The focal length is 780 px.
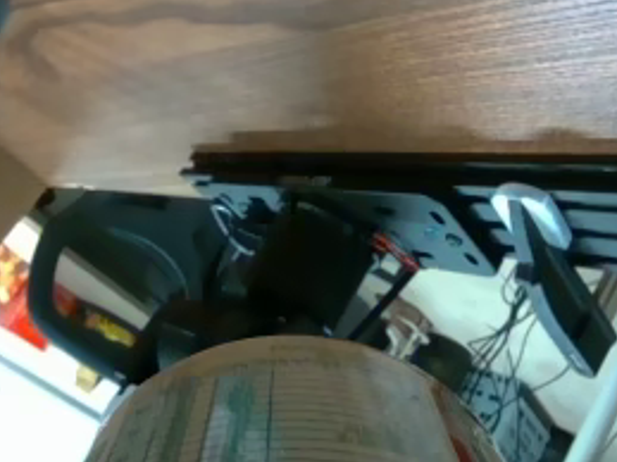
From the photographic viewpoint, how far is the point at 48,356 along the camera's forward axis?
255.0 cm

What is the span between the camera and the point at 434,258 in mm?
418

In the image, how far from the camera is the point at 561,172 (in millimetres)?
326

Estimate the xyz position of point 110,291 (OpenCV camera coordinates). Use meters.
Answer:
(-0.538, 0.168, 2.093)

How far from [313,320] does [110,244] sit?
1648mm

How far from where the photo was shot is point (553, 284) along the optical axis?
14.00 inches

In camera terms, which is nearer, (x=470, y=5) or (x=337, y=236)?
(x=470, y=5)

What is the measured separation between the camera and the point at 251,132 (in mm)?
478

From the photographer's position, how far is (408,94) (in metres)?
0.352

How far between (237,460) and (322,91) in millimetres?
327

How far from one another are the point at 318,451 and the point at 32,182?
868mm

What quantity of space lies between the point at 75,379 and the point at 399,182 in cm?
244.6

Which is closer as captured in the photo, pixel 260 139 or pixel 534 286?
pixel 534 286

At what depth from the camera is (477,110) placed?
33.6 cm

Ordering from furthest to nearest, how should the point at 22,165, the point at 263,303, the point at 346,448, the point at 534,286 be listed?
the point at 22,165 → the point at 263,303 → the point at 534,286 → the point at 346,448

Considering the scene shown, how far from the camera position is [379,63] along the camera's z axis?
0.345m

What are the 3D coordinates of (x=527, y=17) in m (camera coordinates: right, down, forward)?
(0.075, -0.072, 0.274)

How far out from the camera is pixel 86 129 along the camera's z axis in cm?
64.5

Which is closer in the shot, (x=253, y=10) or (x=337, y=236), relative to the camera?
(x=253, y=10)

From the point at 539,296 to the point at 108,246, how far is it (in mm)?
1723

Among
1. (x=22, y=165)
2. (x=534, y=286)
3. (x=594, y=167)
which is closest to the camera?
(x=594, y=167)

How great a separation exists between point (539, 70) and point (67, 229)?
1.719 metres

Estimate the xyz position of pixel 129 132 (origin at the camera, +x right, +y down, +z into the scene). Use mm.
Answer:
(-135, -74, 594)
